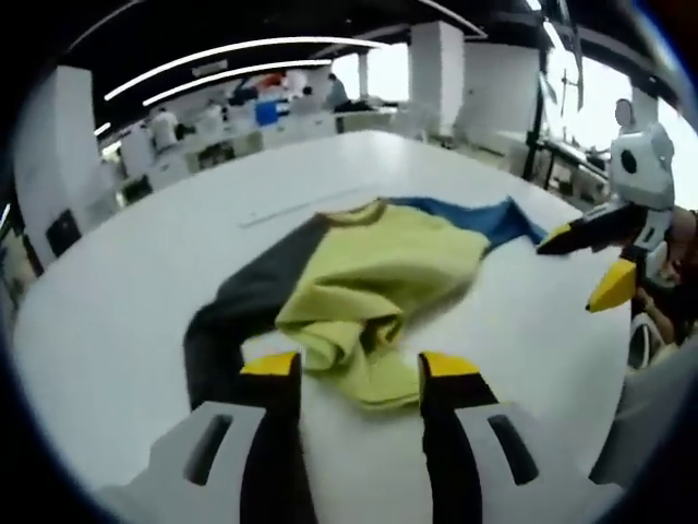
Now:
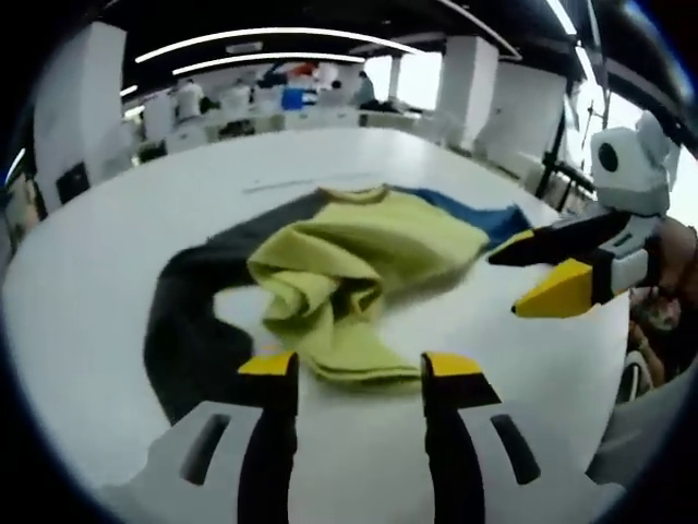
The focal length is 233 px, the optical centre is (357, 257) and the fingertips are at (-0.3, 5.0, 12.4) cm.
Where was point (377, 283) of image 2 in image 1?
[399, 316]
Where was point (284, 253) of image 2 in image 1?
[309, 308]
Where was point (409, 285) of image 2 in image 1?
[424, 305]
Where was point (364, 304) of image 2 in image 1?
[390, 335]
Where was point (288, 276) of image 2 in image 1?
[317, 328]
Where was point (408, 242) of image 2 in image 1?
[418, 270]
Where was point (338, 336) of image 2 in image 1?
[372, 370]
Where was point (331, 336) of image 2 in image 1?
[366, 373]
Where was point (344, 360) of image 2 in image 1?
[382, 392]
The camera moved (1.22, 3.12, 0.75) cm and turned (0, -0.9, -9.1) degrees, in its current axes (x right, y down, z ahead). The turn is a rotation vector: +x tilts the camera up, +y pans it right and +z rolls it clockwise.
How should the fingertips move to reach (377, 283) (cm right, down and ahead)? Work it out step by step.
Same point in image 1: (399, 316)
Lens distortion: small
Corrected for the turn = (399, 316) rotated by (0, 0.9, 9.1) degrees = (393, 322)
Shift in y = 322 - 283 = 39 px
Pixels from centre = 322 - 257 = 65 px
Depth = (focal length · move down - pixels from centre · move ahead) / shift = (233 · 3.12 - 65 · 0.75) / 39 = (726.96 - 48.75) / 39 = 678.21 / 39 = 17.4 cm
Right of the camera = (x - centre x) · depth / focal length = (377 - 357) · 17.4 / 233 = 1.5 cm
Down from the camera = (y - centre y) · depth / focal length = (283 - 257) · 17.4 / 233 = 1.9 cm
Offset = (right, down, depth) - fingertips = (1.5, 1.9, 17.4) - (-0.3, 5.0, 12.4) = (1.8, -3.1, 5.0) cm
Is that point where the fingertips would close? no
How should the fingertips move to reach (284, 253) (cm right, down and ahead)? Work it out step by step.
Same point in image 1: (309, 308)
Lens distortion: small
Corrected for the turn = (309, 308) rotated by (0, 0.9, 9.1) degrees = (305, 300)
Shift in y = 300 - 253 = 47 px
Pixels from centre = 300 - 257 = 43 px
Depth = (focal length · move down - pixels from centre · move ahead) / shift = (233 · 3.12 - 43 · 0.75) / 47 = (726.96 - 32.25) / 47 = 694.71 / 47 = 14.8 cm
Right of the camera ≈ -4.8 cm
Down from the camera ≈ -0.3 cm
Offset = (right, down, depth) - fingertips = (-4.8, -0.3, 14.8) - (-0.3, 5.0, 12.4) = (-4.5, -5.3, 2.4) cm
Is that point where the fingertips would close? no
